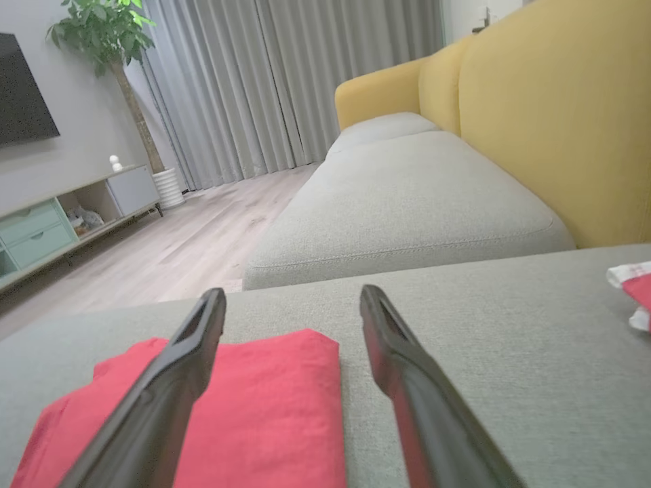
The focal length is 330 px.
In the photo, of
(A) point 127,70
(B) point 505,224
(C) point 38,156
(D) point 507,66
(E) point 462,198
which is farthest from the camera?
(A) point 127,70

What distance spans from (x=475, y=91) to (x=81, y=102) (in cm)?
303.2

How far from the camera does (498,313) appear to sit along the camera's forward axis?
287mm

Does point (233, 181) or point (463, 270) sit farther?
point (233, 181)

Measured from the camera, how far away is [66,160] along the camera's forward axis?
2.429m

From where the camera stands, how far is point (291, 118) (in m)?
3.550

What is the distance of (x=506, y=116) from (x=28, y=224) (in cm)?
235.6

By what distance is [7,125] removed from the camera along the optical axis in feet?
6.410

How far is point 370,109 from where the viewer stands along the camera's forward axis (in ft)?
8.677

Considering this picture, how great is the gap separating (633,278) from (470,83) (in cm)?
115.7

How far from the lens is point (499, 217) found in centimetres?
54.6

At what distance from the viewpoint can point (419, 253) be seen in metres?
0.539

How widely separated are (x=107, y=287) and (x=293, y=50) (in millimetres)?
2802

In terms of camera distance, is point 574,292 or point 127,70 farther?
point 127,70

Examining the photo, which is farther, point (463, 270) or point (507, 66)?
point (507, 66)

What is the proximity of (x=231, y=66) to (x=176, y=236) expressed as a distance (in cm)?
210.8

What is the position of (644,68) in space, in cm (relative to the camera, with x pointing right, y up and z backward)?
(37.5, 20.7, -42.7)

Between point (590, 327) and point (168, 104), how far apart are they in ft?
13.850

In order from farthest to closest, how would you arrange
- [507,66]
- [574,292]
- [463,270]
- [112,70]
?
[112,70] > [507,66] > [463,270] > [574,292]

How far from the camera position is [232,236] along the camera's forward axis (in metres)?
1.954

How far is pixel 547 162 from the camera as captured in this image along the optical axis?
67.5 centimetres

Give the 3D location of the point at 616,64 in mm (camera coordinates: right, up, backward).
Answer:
(373, 230, -468)

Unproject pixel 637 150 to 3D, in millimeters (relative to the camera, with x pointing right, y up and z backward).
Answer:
(393, 117, -456)
